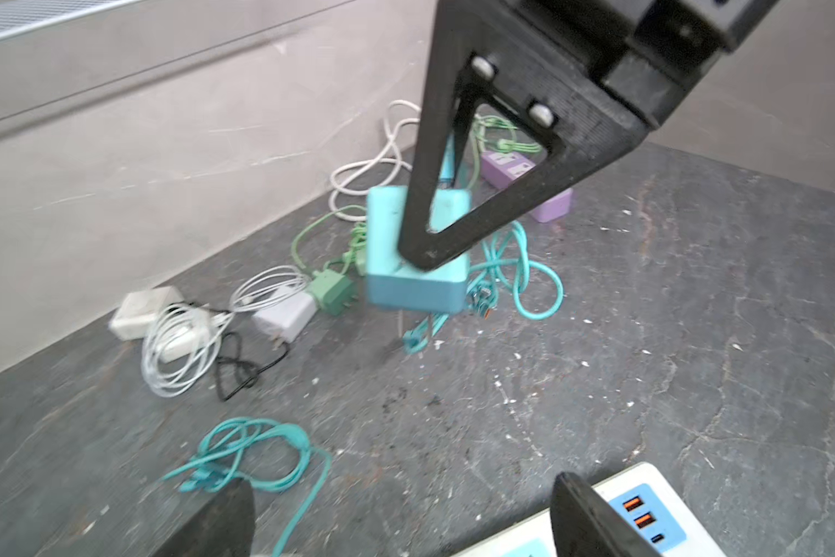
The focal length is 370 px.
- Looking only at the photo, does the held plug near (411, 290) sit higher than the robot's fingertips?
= yes
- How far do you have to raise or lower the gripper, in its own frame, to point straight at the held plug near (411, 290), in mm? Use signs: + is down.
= -25
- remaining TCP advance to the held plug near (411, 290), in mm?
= 63
